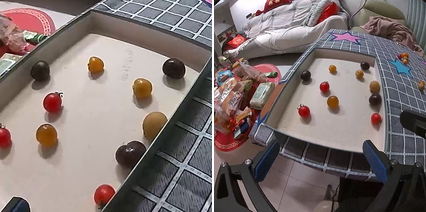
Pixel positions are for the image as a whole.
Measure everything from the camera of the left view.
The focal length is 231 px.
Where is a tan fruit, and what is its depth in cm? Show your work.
Pixel: (154, 120)
Edges: (143, 136), (161, 112)
Size in the image = sqrt((161 - 143)^2 + (136 - 112)^2) = 30 px
Physical size ≈ 2.9 cm
Distance from the camera = focal length * physical size / size in the image = 231 * 2.9 / 30 = 22.3 cm
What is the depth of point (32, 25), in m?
0.735
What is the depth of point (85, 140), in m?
0.237
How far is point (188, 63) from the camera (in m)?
0.285
